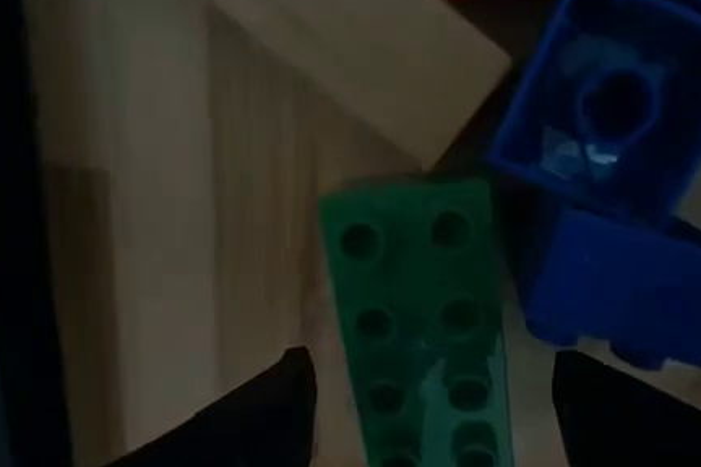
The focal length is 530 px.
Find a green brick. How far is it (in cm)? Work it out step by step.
Position in the image: (408, 231)
Opposite edges: (344, 341), (500, 322)
Span in the image = sqrt((500 - 344)^2 + (341 - 322)^2) = 157 px
Real span ≈ 3.0 cm
Distance from the camera = focal length * real span / span in the image = 530 * 3.0 / 157 = 10.1 cm
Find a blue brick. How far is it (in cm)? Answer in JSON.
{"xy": [643, 70], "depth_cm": 8.0}
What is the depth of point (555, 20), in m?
0.079
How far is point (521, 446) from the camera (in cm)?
13.2
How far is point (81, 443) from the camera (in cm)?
14.8
